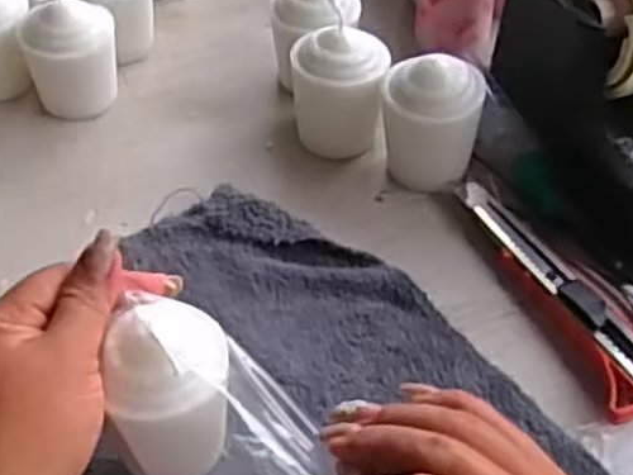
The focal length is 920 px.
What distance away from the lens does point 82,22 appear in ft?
1.80

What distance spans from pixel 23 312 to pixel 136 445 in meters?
0.07

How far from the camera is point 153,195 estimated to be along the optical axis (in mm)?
541

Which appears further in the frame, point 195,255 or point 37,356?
point 195,255

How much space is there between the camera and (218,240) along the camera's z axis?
1.669 ft

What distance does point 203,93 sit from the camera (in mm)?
607

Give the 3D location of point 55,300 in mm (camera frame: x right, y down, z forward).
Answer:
(-104, 25, 367)

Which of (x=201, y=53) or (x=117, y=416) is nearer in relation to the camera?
(x=117, y=416)

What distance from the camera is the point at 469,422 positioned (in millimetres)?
324

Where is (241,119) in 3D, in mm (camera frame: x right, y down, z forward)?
(-49, -76, 591)

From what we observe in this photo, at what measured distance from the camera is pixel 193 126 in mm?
587

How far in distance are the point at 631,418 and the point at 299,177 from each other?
0.760 feet

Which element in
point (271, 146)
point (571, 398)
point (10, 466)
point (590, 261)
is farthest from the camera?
point (271, 146)

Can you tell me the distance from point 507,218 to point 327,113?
121mm

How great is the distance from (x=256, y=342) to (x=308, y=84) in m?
0.16

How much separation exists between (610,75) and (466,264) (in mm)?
128

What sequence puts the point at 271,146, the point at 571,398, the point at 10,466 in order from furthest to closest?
the point at 271,146 > the point at 571,398 > the point at 10,466

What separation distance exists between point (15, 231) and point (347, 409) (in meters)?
0.26

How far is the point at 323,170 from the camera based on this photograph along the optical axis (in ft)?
1.83

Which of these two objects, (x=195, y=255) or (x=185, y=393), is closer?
(x=185, y=393)

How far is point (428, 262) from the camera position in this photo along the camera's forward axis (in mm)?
505

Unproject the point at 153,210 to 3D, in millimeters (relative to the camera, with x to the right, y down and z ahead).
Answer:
(-94, -16, 529)

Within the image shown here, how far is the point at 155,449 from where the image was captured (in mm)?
353
